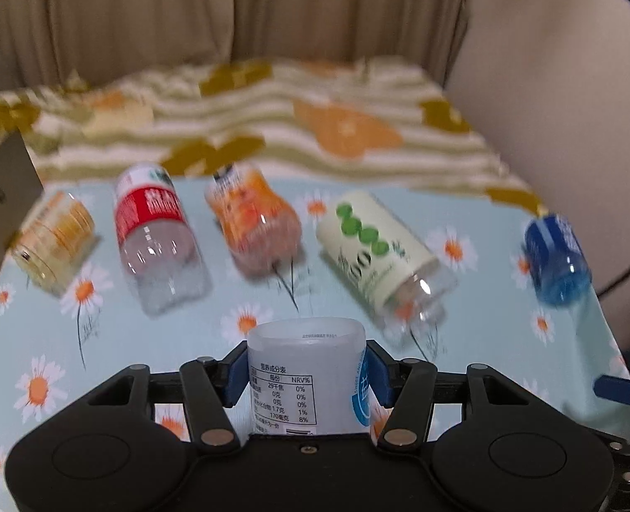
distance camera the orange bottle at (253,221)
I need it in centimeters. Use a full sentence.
The image puts the orange bottle at (253,221) at a depth of 23.1 centimeters.

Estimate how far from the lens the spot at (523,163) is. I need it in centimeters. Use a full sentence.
From the lens, the spot at (523,163) is about 80.2 centimeters away.

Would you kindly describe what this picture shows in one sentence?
A black gripper holds a whitish container with a printed label in front of several colourful bottles and containers lying on a light blue floral cloth, with striped patterned fabric and a curtain behind.

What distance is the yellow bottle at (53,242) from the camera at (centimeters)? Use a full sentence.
The camera is separated from the yellow bottle at (53,242) by 20.8 centimeters.

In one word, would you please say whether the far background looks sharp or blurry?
Blurry

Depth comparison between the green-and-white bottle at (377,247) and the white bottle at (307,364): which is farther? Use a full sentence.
Between the green-and-white bottle at (377,247) and the white bottle at (307,364), the greater distance from the camera belongs to the green-and-white bottle.

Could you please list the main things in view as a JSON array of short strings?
["black gripper", "whitish container with printed label", "yellow-orange labelled container", "clear bottle with red label", "orange bottle", "bottle with green dots on its label", "blue bottle", "light blue floral cloth", "striped patterned fabric", "curtain", "wall"]

